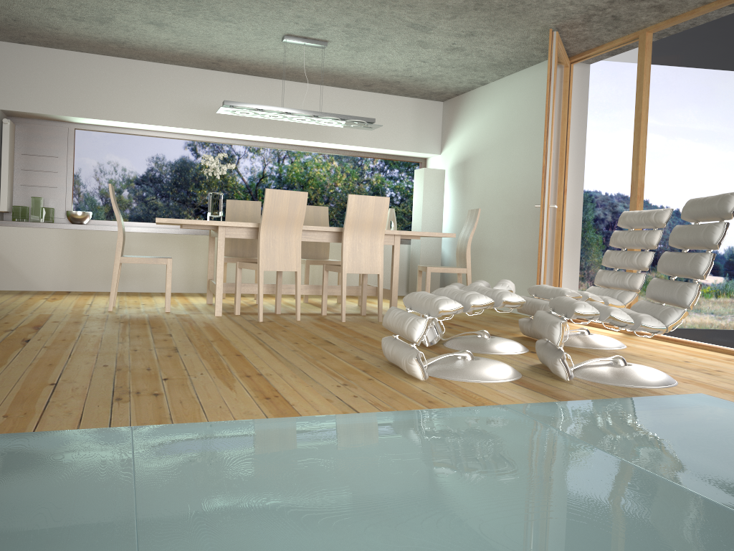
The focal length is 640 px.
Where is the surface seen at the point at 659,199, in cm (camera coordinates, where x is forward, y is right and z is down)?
(490, 226, -44)

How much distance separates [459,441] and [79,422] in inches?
50.0

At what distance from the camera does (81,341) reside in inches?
143

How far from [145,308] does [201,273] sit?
1.68 meters

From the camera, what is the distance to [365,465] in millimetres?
1829

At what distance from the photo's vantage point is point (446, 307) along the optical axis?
117 inches

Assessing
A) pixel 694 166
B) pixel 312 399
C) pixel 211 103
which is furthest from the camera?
pixel 211 103

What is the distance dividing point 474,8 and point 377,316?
2623mm

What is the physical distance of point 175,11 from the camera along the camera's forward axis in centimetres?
517

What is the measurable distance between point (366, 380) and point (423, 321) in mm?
386

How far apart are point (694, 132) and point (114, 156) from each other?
18.8 ft

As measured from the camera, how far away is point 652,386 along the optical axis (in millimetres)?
3087

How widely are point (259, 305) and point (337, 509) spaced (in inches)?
135

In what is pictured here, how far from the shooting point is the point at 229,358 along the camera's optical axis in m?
3.35

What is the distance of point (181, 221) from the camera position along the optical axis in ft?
15.9

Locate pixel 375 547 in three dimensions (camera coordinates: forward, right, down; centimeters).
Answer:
(135, 2, 61)

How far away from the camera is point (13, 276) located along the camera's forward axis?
635 cm

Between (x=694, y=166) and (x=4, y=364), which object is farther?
(x=694, y=166)

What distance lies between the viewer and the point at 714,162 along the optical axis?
4460mm

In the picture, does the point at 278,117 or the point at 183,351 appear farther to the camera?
the point at 278,117

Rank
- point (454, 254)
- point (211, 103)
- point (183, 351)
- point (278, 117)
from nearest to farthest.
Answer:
point (183, 351)
point (278, 117)
point (211, 103)
point (454, 254)

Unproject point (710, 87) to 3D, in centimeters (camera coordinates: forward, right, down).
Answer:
(451, 244, -120)
